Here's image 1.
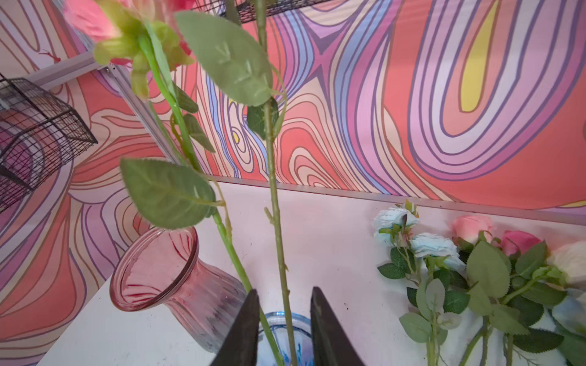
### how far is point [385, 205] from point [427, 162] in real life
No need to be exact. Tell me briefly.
Straight-line distance, point [427, 162] to point [385, 205]: 11 cm.

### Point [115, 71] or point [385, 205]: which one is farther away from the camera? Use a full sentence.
Between point [115, 71] and point [385, 205], the more distant from the lens is point [115, 71].

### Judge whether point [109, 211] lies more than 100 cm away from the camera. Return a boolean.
False

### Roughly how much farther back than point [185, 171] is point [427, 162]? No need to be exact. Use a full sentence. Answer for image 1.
From the camera, point [427, 162] is more distant than point [185, 171] by 29 cm.

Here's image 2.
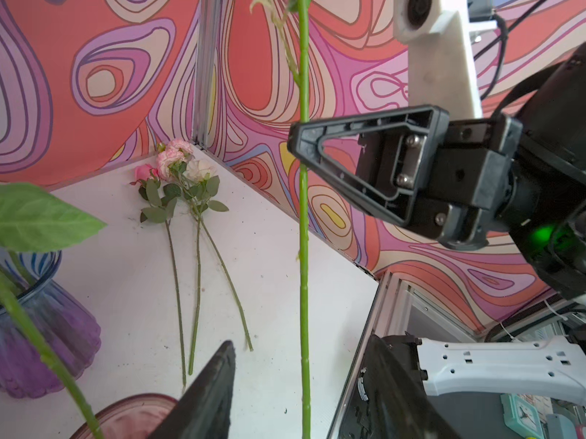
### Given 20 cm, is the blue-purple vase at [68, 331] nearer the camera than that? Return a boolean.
False

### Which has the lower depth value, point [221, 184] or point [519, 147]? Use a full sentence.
Between point [221, 184] and point [519, 147], the one that comes first in depth is point [519, 147].

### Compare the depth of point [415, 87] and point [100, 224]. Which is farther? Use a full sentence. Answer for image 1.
Of the two, point [415, 87] and point [100, 224], the farther is point [100, 224].

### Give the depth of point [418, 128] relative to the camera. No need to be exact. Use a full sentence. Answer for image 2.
From the lens, point [418, 128] is about 13 cm away.

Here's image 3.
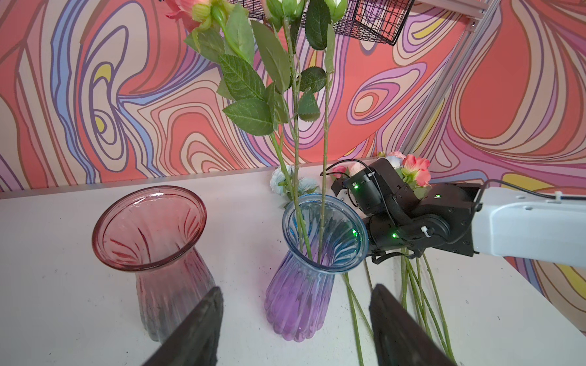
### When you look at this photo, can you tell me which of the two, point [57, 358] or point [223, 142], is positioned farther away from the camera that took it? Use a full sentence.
In this photo, of point [57, 358] and point [223, 142], the more distant one is point [223, 142].

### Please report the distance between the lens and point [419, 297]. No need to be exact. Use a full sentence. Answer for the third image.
Point [419, 297] appears at a camera distance of 45 cm.

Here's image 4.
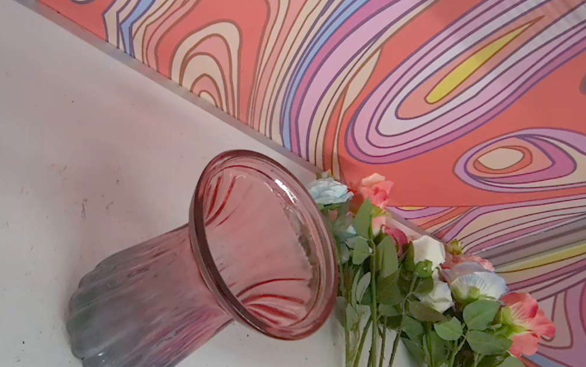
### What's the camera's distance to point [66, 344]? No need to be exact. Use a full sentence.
From the viewpoint of this photo, point [66, 344] is 30 cm away.

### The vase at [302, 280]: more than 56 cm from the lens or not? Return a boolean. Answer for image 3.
False

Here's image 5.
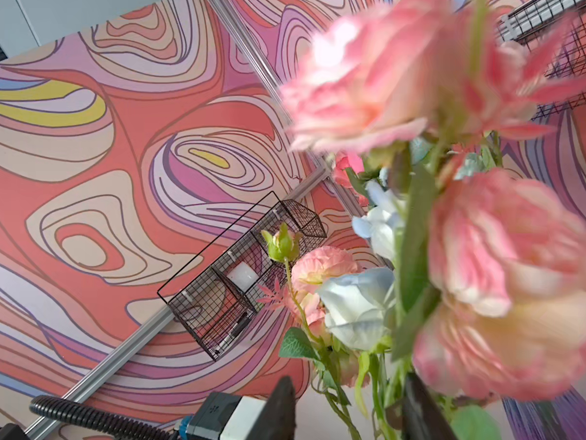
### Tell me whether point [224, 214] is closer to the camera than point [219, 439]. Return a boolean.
False

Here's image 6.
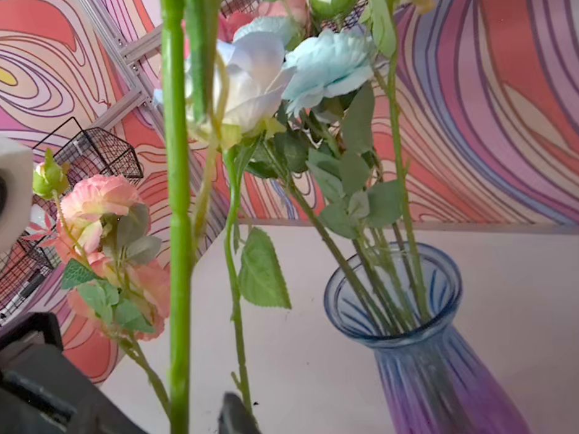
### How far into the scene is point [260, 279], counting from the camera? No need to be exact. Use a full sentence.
From the look of it, point [260, 279] is 23 cm from the camera.

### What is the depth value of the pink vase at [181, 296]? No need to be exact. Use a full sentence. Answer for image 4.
The depth of the pink vase at [181, 296] is 22 cm.

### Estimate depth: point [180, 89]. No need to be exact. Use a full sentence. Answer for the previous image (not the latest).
The camera is separated from point [180, 89] by 86 cm.

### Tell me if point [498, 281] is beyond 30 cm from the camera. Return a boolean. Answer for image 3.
True

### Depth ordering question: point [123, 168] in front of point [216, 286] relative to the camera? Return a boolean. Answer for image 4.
False

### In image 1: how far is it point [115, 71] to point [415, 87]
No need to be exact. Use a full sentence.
The 3D distance between point [115, 71] and point [415, 87] comes to 68 cm.

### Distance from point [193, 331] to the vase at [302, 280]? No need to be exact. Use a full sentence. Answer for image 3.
As the crow flies, the vase at [302, 280] to point [193, 331] is 23 cm.

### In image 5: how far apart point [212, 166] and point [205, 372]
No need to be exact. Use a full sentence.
Between point [212, 166] and point [205, 372], the distance is 47 cm.

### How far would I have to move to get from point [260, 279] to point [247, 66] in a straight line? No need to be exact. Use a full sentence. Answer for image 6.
From point [260, 279] to point [247, 66] it is 10 cm.

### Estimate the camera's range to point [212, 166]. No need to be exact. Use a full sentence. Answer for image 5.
The z-distance from the camera to point [212, 166] is 88 cm.

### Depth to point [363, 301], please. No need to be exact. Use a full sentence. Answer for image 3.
The camera is separated from point [363, 301] by 43 cm.

